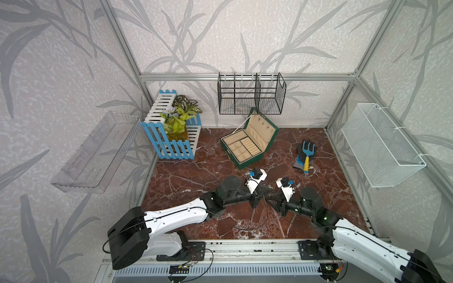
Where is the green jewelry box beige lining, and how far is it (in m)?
(244, 146), 1.052 m
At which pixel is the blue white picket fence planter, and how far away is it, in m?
(153, 125), 0.864 m
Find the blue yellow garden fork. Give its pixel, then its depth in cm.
(308, 152), 107.4 cm
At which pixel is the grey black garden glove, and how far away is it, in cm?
(299, 165), 103.0 cm
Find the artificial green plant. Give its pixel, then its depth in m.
(174, 118), 0.899 m
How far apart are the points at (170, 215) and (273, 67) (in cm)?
86.0
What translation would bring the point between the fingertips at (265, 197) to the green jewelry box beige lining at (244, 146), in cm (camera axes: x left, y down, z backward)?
8.4, -21.7, -28.3
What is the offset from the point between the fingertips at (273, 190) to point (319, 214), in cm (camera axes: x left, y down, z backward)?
-15.8, 7.3, 5.2
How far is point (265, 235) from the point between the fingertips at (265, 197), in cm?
18.5
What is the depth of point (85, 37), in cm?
64.7
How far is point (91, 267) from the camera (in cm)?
67.5
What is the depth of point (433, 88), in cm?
60.7
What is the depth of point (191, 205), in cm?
53.6
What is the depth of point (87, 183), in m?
0.665
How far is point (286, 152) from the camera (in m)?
1.093
